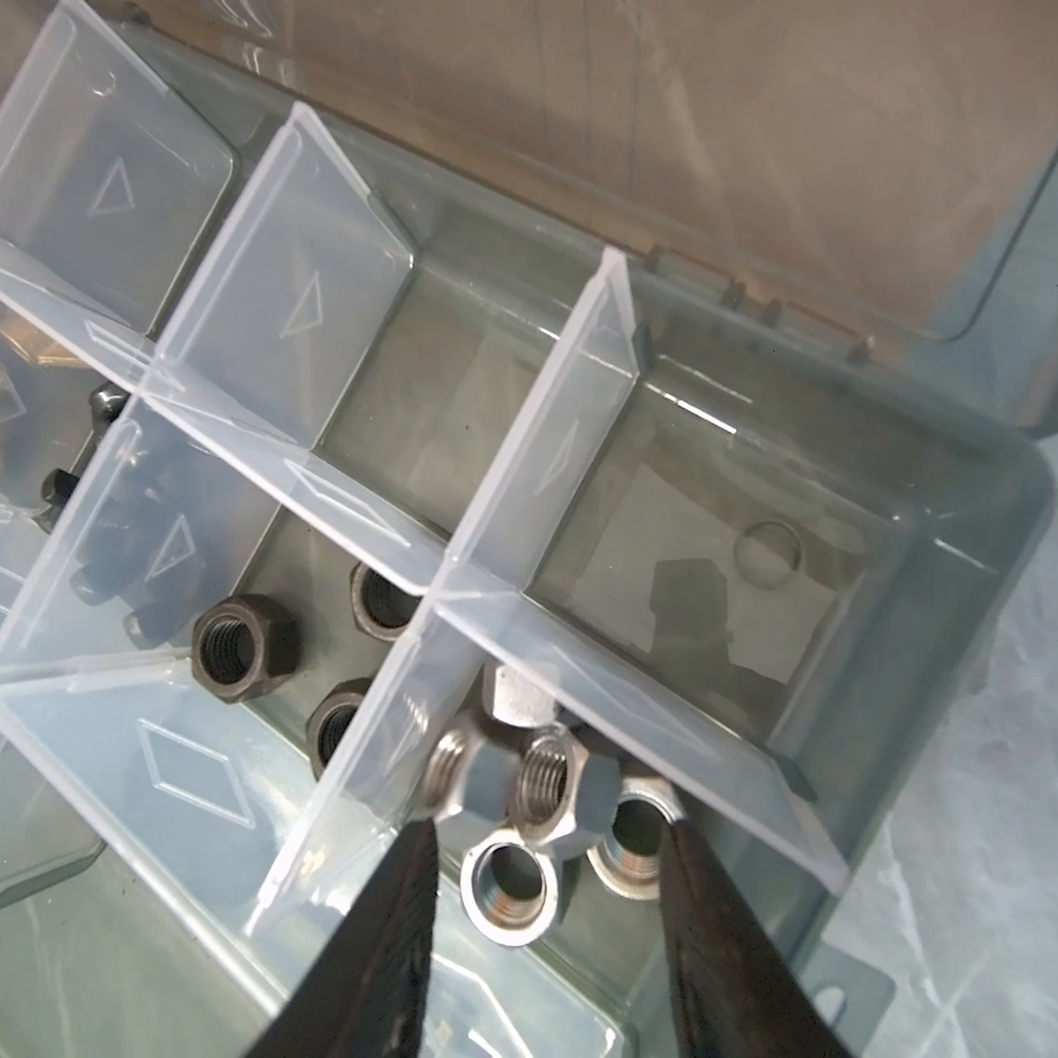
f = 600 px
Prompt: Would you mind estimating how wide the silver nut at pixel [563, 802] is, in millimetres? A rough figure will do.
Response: 22

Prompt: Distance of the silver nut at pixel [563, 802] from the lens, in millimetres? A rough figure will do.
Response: 122

